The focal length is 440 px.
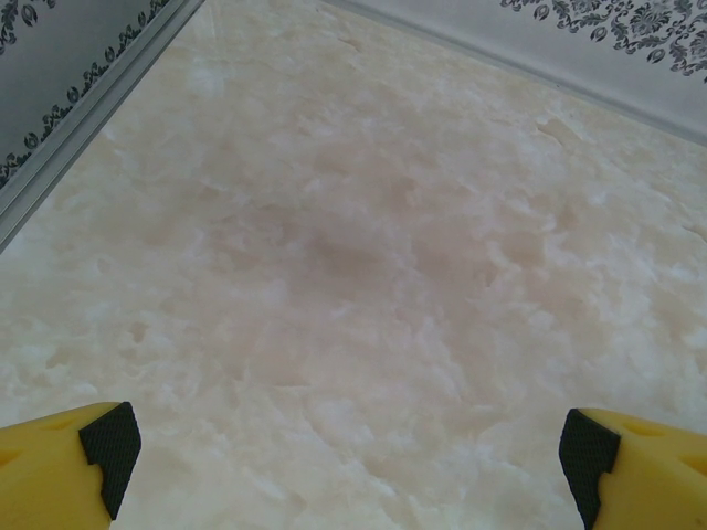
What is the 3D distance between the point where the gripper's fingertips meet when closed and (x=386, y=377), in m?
0.206

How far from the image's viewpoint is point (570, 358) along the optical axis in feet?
1.051

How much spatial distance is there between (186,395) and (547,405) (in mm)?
244

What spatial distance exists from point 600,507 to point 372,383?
0.704 feet

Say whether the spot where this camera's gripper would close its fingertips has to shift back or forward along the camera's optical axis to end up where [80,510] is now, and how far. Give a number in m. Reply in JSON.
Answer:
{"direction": "back", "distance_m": 0.018}

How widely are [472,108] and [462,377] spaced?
0.837 feet

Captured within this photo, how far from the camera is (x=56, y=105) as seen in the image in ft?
1.212

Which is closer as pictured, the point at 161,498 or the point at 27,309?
the point at 161,498

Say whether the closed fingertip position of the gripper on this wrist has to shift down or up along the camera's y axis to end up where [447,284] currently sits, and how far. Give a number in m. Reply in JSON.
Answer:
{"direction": "up", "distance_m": 0.022}

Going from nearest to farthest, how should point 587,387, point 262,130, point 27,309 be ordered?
1. point 27,309
2. point 587,387
3. point 262,130

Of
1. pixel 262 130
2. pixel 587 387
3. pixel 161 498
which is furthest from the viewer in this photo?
pixel 262 130

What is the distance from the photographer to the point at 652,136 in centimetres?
43.3

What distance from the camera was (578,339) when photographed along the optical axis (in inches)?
12.91

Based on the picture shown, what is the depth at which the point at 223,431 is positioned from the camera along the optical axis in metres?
0.266

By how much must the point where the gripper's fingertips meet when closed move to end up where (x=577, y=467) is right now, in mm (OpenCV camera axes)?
(47, 7, -5)

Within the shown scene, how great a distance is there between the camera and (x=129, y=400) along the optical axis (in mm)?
265

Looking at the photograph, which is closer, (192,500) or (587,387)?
(192,500)

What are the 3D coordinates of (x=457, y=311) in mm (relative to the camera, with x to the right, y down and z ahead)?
(83, 32, 322)

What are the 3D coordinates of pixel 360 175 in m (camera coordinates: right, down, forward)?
(0.012, -0.078, 0.360)

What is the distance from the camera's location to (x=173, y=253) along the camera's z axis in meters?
0.308

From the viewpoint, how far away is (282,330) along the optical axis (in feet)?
0.975

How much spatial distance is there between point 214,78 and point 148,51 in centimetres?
6.8

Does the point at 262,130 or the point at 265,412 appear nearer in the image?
the point at 265,412

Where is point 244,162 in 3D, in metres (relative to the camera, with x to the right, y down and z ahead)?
(-0.081, -0.085, 0.348)

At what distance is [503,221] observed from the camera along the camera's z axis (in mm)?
362

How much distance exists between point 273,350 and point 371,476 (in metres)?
0.101

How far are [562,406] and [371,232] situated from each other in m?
0.186
